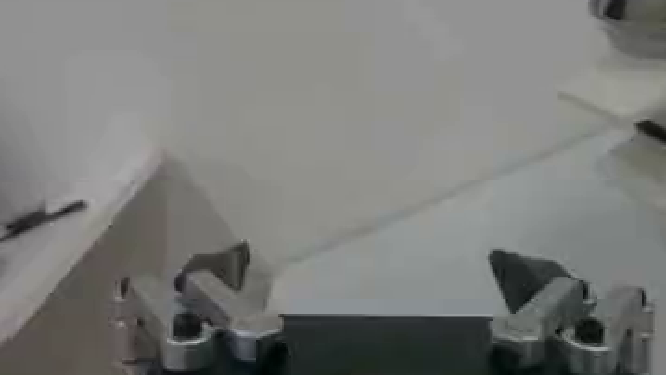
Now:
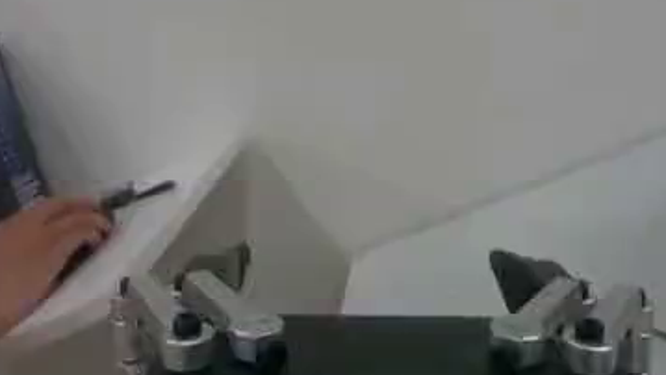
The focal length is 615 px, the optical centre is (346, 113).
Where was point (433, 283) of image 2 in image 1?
[350, 296]
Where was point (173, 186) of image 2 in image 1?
[84, 205]
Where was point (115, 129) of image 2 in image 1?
[27, 146]
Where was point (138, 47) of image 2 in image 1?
[49, 62]
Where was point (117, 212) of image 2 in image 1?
[17, 237]
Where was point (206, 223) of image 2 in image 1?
[124, 242]
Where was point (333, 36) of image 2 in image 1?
[249, 51]
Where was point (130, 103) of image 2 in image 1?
[42, 119]
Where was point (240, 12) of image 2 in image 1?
[155, 26]
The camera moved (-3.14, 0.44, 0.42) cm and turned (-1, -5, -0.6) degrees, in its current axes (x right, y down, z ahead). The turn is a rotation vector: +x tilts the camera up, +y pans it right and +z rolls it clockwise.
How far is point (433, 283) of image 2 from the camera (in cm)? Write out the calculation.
Match in image 1: (350, 296)
Lens distortion: small
Without the rotation = (350, 296) rotated by (1, 5, 0.6) degrees = (402, 285)
Disparity in x = 402 - 433 = -31 px
Pixels from centre = 402 - 346 = 56 px
Depth = (focal length × move right - pixels from centre × move ahead) / disparity = (615 × (-3.14) - 56 × 0.42) / (-31) = (-1931.1 - 23.52) / (-31) = -1954.62 / (-31) = 63.1 cm
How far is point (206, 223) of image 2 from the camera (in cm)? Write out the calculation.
Match in image 1: (124, 242)
Lens distortion: small
Without the rotation = (124, 242) rotated by (1, 5, 0.6) degrees = (182, 226)
Disparity in x = 182 - 206 = -24 px
Pixels from centre = 182 - 346 = -164 px
Depth = (focal length × move right - pixels from centre × move ahead) / disparity = (615 × (-3.14) - (-164) × 0.42) / (-24) = (-1931.1 - (-68.88)) / (-24) = -1862.22 / (-24) = 77.6 cm
